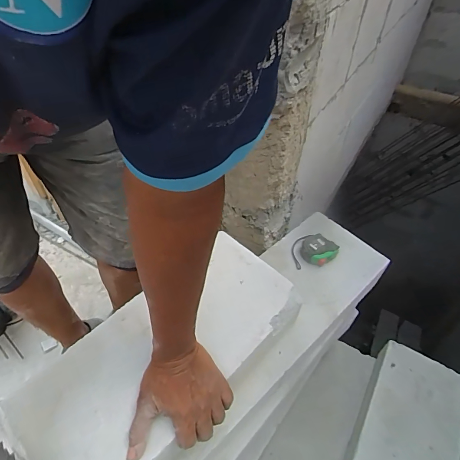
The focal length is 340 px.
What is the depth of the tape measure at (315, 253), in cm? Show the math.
Endpoints: (291, 251), (339, 251)
Physical size ≈ 10.1 cm
Size in pixels = 339 - 291 = 48 px
Distance from the camera = focal length × physical size / size in pixels = 340 × 10.1 / 48 = 71.5 cm
